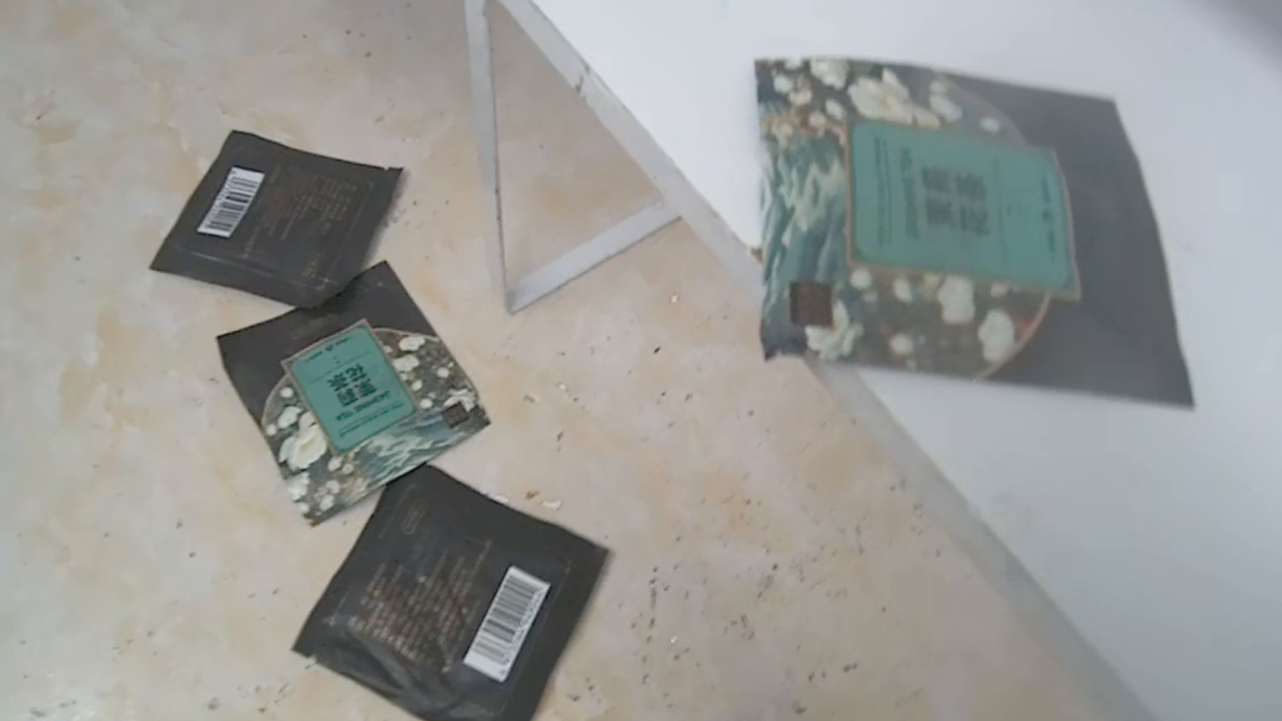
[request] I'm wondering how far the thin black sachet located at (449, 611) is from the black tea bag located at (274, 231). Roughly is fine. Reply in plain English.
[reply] I'd say 177 millimeters.
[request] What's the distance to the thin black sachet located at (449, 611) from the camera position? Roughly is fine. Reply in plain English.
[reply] Approximately 296 millimeters.
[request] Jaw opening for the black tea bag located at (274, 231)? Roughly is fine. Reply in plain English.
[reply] I'd estimate 87 millimeters.
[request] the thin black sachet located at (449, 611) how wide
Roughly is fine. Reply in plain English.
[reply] Somewhere near 83 millimeters.
